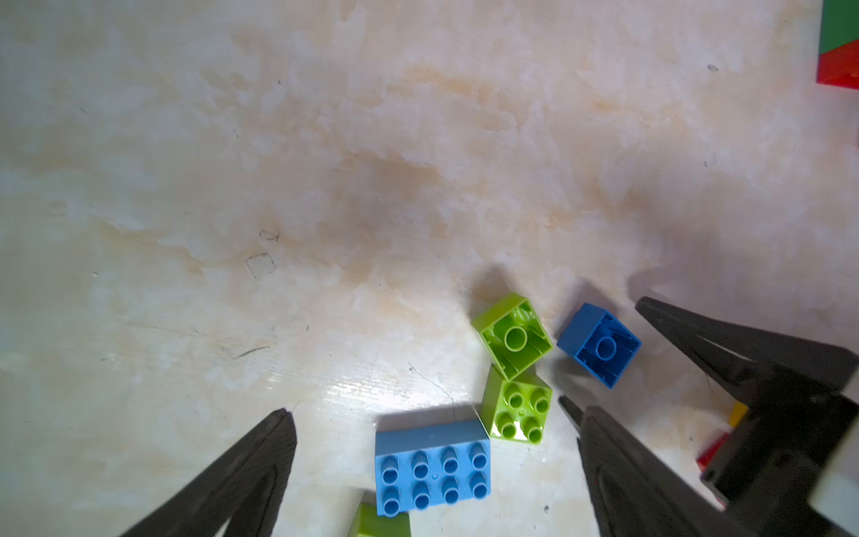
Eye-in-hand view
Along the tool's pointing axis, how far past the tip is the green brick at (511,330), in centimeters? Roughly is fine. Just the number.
7
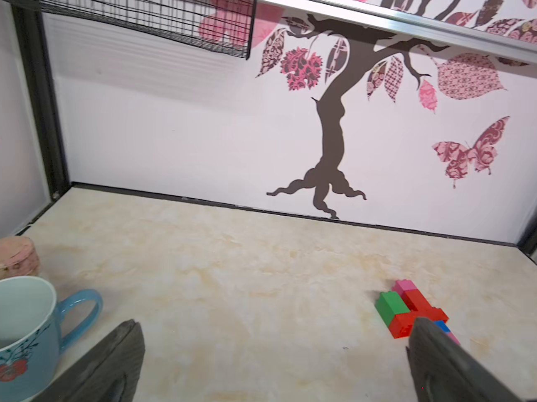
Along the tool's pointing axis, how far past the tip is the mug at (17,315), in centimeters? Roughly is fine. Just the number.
14
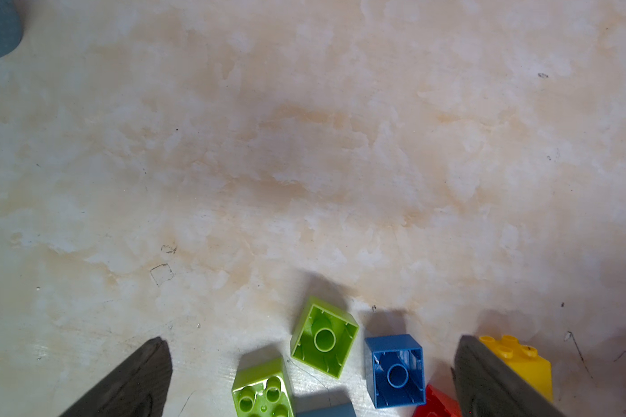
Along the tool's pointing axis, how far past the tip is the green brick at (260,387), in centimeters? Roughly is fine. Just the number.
5
